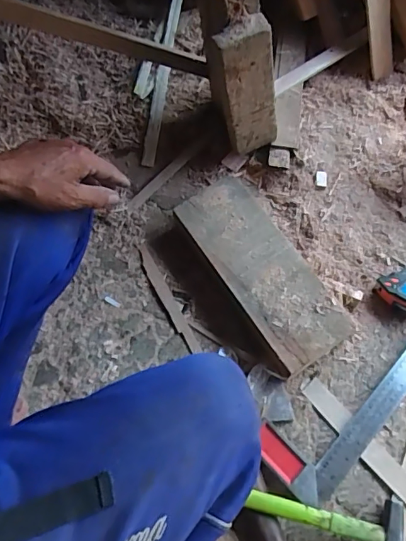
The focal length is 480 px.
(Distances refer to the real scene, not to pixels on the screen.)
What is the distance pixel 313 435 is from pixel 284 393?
0.066 metres

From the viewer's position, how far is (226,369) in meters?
0.470

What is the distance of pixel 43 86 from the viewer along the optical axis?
2.778 feet

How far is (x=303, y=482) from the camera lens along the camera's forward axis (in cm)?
62.1

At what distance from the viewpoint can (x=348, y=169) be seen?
82.0 centimetres

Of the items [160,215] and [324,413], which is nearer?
[324,413]

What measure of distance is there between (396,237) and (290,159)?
0.724ft

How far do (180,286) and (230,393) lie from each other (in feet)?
1.049

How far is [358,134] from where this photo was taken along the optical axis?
84.7cm

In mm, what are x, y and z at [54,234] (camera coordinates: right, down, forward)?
(-160, -41, 522)

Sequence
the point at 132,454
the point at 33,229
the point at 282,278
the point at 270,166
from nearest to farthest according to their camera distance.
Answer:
the point at 132,454
the point at 33,229
the point at 282,278
the point at 270,166

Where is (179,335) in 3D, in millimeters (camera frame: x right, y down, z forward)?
(-34, 94, 726)

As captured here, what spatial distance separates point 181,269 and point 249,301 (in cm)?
13.4

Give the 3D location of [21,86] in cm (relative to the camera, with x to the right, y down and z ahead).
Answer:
(-32.3, -33.0, 83.5)

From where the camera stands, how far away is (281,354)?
2.139ft

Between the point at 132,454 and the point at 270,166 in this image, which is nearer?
the point at 132,454

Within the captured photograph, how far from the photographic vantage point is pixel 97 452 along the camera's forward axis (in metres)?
0.412

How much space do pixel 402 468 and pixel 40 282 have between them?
1.668 feet

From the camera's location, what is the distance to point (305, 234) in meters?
0.778

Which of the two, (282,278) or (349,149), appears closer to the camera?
(282,278)

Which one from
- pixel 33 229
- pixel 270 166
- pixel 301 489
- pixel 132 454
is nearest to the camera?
pixel 132 454

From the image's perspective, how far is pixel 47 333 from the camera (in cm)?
75.1

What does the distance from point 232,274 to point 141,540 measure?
37.0 cm
